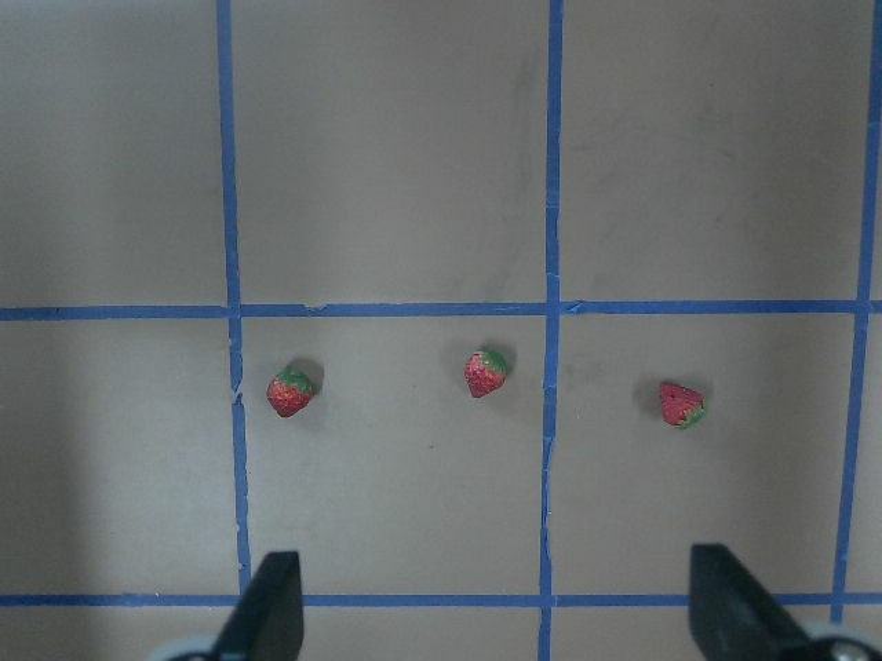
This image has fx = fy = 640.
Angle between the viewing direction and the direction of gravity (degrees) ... 7°
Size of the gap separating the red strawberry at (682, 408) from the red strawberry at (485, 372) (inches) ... 4.6 inches
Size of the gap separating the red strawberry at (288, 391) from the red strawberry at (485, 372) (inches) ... 4.4 inches
